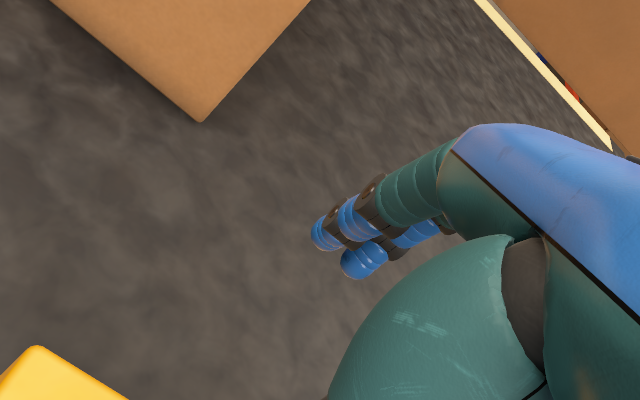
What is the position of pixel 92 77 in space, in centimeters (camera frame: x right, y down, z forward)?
(-23.6, -12.7, 56.5)

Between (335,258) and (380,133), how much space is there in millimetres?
287

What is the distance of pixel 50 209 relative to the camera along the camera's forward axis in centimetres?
47.0

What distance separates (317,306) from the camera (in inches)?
24.26

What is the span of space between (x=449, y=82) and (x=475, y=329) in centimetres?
114.5

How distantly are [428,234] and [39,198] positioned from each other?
392 millimetres

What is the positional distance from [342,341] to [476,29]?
3.637ft

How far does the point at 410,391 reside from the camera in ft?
0.279

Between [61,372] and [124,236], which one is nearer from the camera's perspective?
[61,372]

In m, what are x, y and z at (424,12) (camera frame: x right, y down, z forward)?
(0.243, -0.436, 1.264)

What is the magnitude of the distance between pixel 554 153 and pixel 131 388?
0.429m

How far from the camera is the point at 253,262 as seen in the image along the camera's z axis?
0.587m

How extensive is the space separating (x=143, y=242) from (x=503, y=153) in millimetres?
455

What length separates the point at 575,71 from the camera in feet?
5.767

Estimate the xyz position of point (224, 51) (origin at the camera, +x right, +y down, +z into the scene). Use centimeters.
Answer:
(-9.7, -15.2, 55.6)

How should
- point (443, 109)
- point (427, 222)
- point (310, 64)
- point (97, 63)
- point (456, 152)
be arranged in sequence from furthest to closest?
point (443, 109)
point (310, 64)
point (97, 63)
point (427, 222)
point (456, 152)

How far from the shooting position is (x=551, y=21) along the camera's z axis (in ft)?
5.507

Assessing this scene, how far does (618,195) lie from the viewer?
2.97 inches

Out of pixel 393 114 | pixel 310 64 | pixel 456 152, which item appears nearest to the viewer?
pixel 456 152

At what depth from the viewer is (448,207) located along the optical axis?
11.7 cm

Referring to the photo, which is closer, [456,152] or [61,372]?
[456,152]

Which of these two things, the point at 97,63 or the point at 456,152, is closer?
the point at 456,152

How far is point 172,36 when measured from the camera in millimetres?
560
